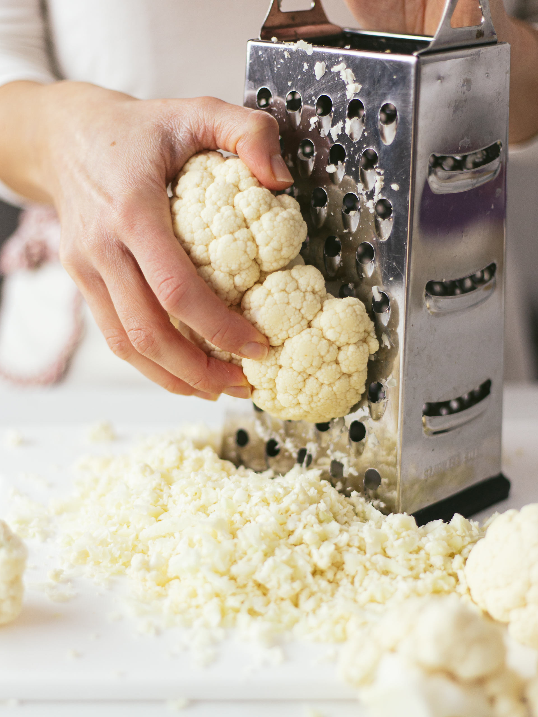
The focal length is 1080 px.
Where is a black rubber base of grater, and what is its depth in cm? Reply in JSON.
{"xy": [466, 500], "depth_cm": 44.0}
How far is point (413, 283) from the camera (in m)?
0.395
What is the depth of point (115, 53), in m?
0.565
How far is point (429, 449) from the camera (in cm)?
42.2
